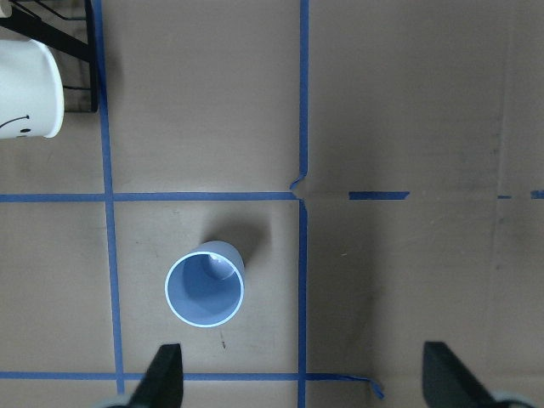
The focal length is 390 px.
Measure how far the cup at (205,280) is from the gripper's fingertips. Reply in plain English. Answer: 341 millimeters.
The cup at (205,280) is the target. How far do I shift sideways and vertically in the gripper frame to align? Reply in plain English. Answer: Go 98 millimeters to the left and 69 millimeters down.
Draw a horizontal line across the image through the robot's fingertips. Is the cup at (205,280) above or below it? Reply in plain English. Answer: In the image, the cup at (205,280) is above the robot's fingertips.
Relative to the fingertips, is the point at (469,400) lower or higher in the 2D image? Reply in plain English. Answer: In the 2D image, the point at (469,400) appears lower than the fingertips.
